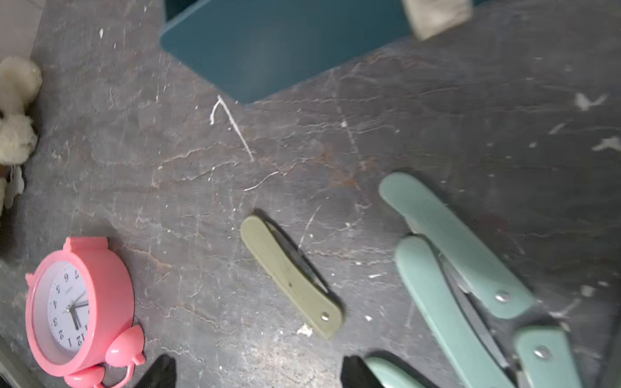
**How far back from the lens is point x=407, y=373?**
The depth is 195 mm.

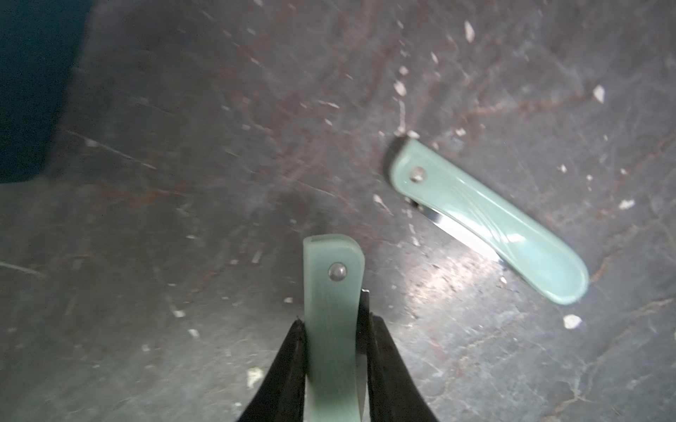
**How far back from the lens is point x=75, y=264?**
The depth is 128 mm.

